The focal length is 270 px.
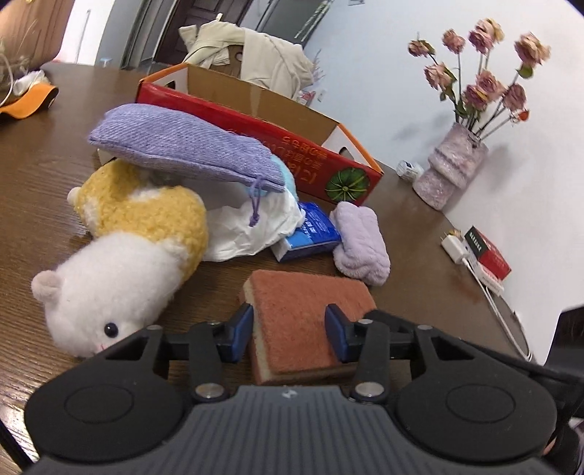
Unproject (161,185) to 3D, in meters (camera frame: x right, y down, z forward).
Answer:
(-0.078, -0.035, 0.148)

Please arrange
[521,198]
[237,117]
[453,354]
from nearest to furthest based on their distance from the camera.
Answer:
[453,354], [237,117], [521,198]

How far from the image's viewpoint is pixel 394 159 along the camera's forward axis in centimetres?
96.8

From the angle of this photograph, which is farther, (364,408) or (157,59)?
(157,59)

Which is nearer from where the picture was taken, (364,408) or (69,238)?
(364,408)

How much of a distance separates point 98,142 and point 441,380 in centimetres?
17.6

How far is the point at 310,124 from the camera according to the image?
503 millimetres

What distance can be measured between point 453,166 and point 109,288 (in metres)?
0.741

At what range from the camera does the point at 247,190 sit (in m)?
0.189

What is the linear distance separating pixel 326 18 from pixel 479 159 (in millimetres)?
2490

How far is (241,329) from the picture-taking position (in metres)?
0.114

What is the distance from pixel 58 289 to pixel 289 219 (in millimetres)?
173

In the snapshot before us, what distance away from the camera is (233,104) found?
0.454 m

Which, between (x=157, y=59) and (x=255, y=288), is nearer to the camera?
(x=255, y=288)

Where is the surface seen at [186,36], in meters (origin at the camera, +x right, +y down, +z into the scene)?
(-0.421, -0.836, 0.805)

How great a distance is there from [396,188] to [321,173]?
0.362 m

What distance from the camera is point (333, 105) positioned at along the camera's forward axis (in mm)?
1529

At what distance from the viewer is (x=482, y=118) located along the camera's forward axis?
1.806 ft

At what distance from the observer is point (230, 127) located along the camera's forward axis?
0.916 feet

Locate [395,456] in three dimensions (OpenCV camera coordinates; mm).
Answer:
(19, 39, 36)

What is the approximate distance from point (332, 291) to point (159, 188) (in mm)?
132

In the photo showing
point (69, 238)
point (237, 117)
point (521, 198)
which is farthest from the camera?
point (521, 198)

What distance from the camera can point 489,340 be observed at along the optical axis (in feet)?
1.049
